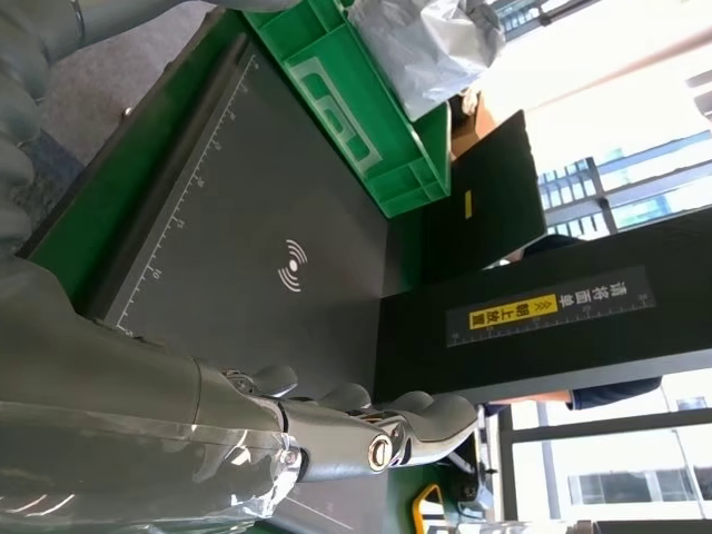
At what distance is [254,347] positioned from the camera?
1.331 ft

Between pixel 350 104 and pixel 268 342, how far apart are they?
0.394m

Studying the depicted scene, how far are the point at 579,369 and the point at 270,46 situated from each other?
1.731ft

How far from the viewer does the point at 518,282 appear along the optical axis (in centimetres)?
53.3

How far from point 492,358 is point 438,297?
0.367 feet

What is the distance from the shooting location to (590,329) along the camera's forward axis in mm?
459

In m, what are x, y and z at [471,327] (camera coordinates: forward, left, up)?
(0.533, -0.128, -0.067)

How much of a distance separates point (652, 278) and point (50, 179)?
1.198m

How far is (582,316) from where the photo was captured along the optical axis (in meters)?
0.471

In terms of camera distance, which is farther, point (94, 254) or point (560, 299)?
point (560, 299)

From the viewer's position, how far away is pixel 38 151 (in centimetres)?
108.7

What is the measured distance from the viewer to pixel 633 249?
0.481m

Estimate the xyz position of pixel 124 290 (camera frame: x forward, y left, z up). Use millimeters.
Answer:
(314, 153, -16)

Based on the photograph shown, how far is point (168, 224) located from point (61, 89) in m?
1.100

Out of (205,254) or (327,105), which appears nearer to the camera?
(205,254)

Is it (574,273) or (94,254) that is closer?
(94,254)

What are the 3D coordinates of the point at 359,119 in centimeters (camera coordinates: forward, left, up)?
(68.9, -0.6, 21.1)

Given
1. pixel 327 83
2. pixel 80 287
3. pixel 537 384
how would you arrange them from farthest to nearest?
pixel 327 83 → pixel 537 384 → pixel 80 287

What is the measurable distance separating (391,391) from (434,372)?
2.15 inches

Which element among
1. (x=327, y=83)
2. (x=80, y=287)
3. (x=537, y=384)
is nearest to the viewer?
(x=80, y=287)

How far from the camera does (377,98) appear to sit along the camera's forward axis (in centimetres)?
66.2

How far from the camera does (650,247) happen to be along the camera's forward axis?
474 mm

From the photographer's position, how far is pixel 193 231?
38.1 cm
